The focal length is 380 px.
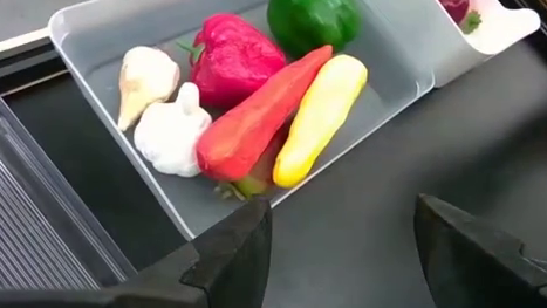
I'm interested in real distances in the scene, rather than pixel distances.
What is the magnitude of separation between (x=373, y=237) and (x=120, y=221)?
0.205m

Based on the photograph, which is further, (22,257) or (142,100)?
(142,100)

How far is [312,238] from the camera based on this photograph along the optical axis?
31.8 cm

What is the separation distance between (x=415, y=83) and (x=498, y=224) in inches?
6.85

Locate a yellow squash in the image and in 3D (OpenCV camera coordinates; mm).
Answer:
(319, 117), at (35, -27, 282)

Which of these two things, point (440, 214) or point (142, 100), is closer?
point (440, 214)

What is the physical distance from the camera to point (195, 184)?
0.306m

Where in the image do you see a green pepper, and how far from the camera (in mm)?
(310, 6), 322 mm

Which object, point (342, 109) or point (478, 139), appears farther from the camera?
point (478, 139)

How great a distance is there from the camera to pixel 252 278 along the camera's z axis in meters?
0.084

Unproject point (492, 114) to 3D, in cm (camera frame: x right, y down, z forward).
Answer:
(26.5, -4.8, 43.3)

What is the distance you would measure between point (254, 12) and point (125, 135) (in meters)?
0.176

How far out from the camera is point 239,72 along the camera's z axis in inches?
11.31

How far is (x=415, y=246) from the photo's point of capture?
339 mm

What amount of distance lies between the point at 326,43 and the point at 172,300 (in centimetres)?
31.2

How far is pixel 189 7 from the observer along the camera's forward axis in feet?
1.071

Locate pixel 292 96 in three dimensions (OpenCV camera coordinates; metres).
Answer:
(0.015, -0.044, 0.287)

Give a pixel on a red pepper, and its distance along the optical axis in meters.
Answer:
[232, 56], 0.287 meters

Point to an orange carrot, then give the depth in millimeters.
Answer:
[266, 111], 275 millimeters

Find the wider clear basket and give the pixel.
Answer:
(84, 29)

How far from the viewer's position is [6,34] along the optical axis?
3.951 ft

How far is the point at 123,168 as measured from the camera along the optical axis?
299mm
